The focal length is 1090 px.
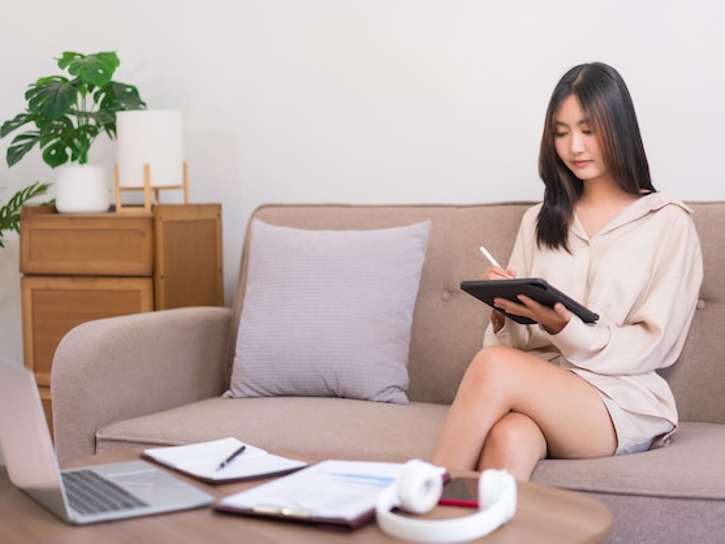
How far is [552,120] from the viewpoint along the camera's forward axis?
94.1 inches

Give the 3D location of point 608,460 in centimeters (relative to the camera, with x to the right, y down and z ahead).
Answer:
(46, 35, 204)

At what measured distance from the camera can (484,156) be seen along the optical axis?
311 centimetres

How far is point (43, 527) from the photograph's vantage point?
1.44m

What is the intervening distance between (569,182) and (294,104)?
1222 mm

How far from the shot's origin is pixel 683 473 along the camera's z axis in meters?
1.93

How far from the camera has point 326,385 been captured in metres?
2.64

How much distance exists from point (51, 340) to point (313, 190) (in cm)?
91

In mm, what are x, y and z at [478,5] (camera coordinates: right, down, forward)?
(328, -754, 3078)

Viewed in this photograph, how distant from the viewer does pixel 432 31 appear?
10.4ft

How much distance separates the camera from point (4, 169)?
3897 mm

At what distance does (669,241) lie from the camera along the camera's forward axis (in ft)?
7.50

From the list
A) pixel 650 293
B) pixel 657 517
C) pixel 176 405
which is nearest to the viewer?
pixel 657 517

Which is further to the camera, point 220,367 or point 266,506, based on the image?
point 220,367

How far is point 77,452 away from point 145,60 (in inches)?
63.3

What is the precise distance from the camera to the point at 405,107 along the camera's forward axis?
10.6ft

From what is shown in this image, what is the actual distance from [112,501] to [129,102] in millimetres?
2037

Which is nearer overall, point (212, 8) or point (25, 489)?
point (25, 489)

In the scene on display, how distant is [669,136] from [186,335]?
1.36 metres

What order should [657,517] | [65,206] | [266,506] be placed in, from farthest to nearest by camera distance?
[65,206] > [657,517] > [266,506]

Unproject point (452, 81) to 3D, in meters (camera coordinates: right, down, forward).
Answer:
(0.26, -0.55, 3.14)

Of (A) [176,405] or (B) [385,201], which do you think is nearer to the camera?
(A) [176,405]

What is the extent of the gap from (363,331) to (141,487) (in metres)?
1.09
